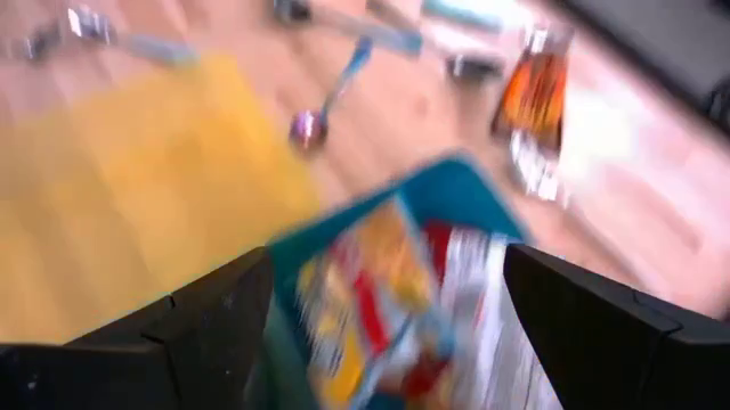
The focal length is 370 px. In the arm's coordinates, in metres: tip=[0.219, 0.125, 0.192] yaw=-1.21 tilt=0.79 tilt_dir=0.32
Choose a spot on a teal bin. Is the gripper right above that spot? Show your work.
Teal bin: pixel (447, 194)
Where the gripper would land: (373, 320)
Offset right in the picture ≈ 0.067 m
Offset up in the picture ≈ 0.109 m
Picture right, in the arm's axes = (cos(yaw), sin(yaw)) = (cos(-1.21), sin(-1.21)) = (0.353, -0.936)
Picture up, in the arm's axes = (-sin(yaw), cos(yaw)) = (0.936, 0.353)
Move = offset right × picture right + offset up × picture up = 0.067 × (0.353, -0.936) + 0.109 × (0.936, 0.353) = (0.126, -0.024) m
Goal = tip + move = (0.219, 0.125) + (0.126, -0.024) = (0.345, 0.101) m
Length of the move = √(0.126² + (-0.024)²) = 0.128 m
Lined up (within 0.02 m)? 0.128 ≥ 0.02, so no
